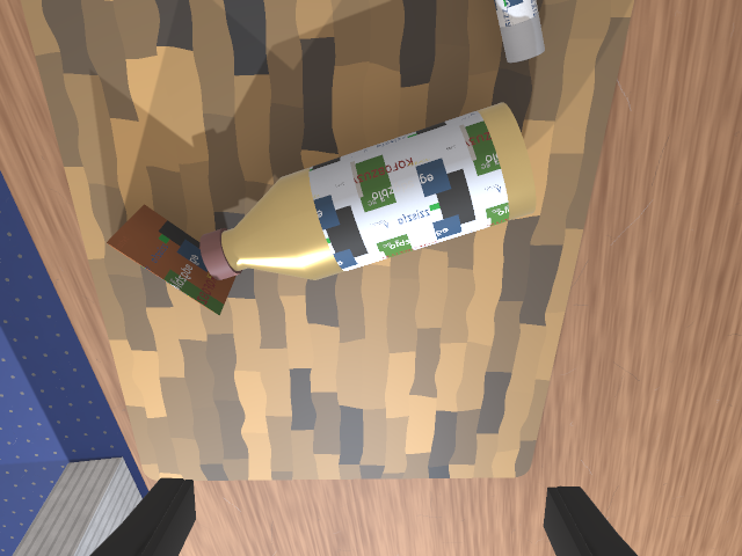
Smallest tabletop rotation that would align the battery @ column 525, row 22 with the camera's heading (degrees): 17
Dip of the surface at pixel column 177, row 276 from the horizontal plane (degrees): 90
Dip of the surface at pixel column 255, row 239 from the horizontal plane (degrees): 37
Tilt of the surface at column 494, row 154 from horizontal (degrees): 30
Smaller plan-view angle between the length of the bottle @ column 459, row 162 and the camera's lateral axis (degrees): 18
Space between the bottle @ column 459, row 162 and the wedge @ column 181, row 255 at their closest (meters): 0.007
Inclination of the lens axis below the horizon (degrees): 62
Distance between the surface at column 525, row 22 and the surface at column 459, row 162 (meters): 0.084
